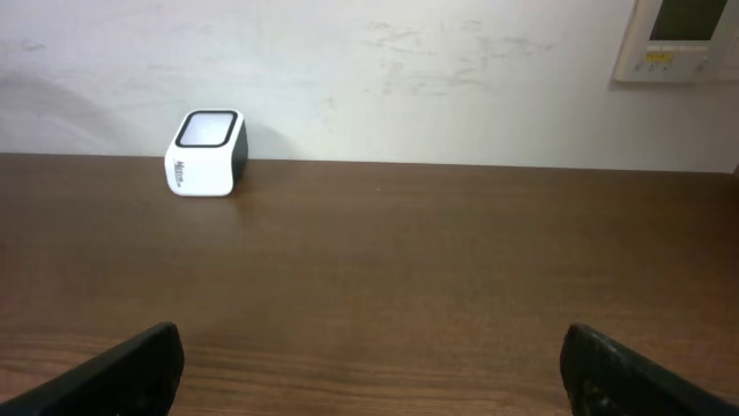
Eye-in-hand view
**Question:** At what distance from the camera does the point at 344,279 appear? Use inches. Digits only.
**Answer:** 14.8

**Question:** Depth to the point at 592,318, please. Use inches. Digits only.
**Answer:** 13.1

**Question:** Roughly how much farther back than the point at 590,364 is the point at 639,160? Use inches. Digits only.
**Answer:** 20.8

